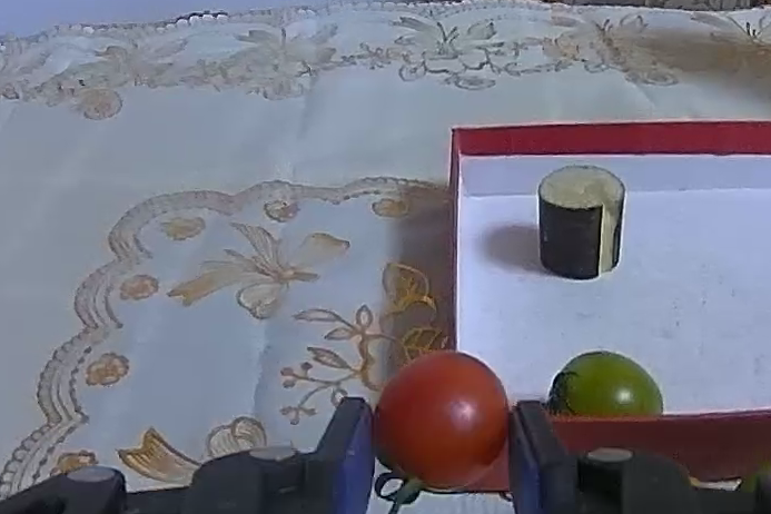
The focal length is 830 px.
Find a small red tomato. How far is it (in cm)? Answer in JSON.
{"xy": [441, 413], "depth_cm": 14.0}
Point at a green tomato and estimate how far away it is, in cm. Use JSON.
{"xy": [601, 383], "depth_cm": 24.0}
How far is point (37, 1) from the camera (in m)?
0.873
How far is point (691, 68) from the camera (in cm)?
54.6
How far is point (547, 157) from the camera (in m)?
0.389
